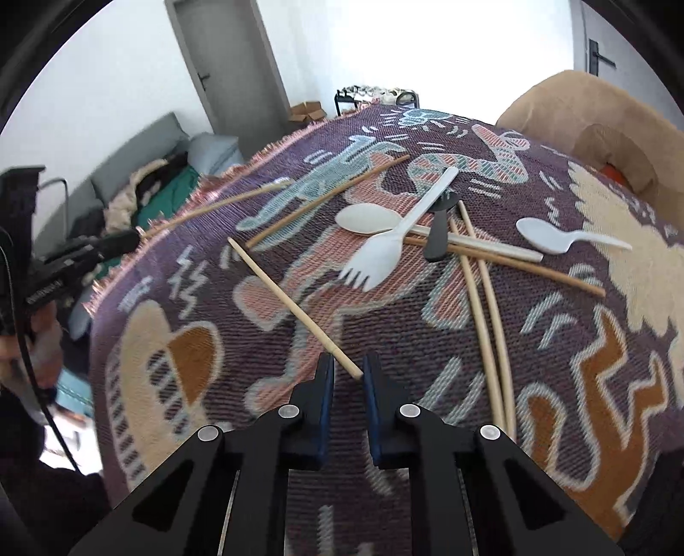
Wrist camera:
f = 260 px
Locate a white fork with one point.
(398, 240)
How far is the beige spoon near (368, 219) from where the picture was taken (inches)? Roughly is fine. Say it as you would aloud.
eight inches
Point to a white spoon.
(552, 240)
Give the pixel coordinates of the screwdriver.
not in the image
